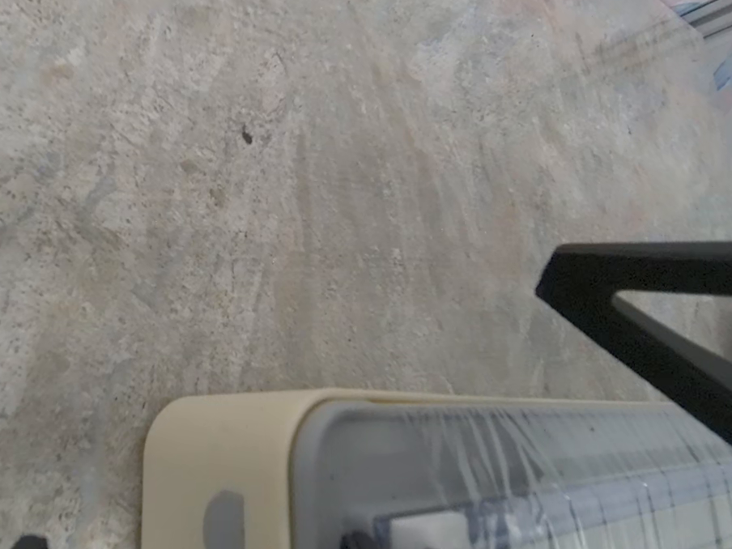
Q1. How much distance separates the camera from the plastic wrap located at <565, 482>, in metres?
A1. From the lens, the plastic wrap located at <565, 482> is about 0.159 metres away.

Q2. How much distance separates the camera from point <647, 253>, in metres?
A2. From the lens, point <647, 253> is about 0.142 metres away.

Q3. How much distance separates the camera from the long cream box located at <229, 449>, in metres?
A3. From the lens, the long cream box located at <229, 449> is about 0.110 metres away.

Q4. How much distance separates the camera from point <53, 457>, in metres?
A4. From the lens, point <53, 457> is about 0.116 metres away.

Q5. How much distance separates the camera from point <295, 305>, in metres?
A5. From the lens, point <295, 305> is about 0.185 metres away.

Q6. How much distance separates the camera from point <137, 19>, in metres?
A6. From the lens, point <137, 19> is about 0.152 metres away.

